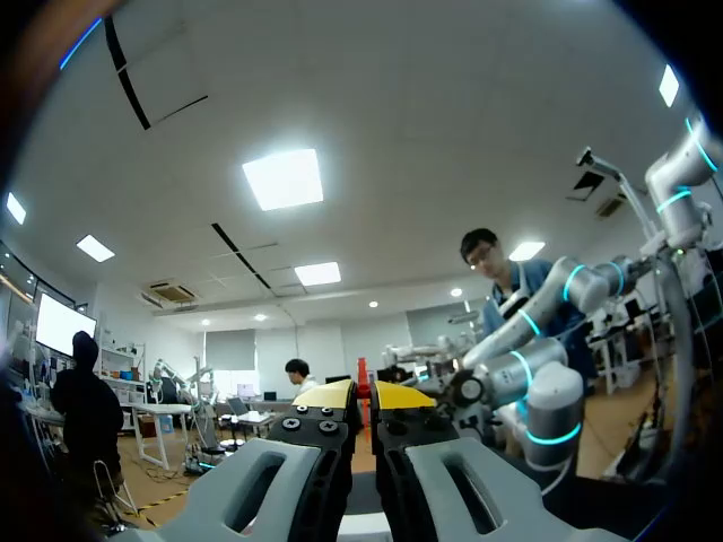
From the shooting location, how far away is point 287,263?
301.5 centimetres

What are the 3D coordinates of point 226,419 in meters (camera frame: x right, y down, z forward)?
(-1.438, 1.444, 1.827)

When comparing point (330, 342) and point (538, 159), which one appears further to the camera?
point (330, 342)

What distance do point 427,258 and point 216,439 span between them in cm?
380.9

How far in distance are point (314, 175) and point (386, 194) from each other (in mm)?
722

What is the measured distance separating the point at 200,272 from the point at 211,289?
61.5cm

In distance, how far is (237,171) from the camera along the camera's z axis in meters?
1.55

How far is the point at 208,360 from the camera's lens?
4.85 metres

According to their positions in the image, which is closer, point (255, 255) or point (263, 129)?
point (263, 129)

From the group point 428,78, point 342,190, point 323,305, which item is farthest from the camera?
point 323,305

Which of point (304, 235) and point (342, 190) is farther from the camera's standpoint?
point (304, 235)

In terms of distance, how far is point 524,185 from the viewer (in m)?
2.12

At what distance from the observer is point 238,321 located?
471.9 centimetres

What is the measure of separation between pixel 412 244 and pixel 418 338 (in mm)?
2589

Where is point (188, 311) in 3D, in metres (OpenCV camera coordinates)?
(-3.433, 0.622, 3.632)

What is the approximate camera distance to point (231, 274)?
2.99 meters

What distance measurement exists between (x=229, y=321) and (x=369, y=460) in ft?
13.19

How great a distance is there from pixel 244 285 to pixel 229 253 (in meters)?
0.94

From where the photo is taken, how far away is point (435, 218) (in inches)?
102.24

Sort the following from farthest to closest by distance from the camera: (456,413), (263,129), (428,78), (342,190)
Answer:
(342,190) → (263,129) → (428,78) → (456,413)

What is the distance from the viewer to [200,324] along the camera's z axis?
4.57 metres

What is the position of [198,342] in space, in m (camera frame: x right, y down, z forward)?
(-4.387, 1.667, 4.942)

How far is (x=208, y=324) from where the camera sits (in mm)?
4652
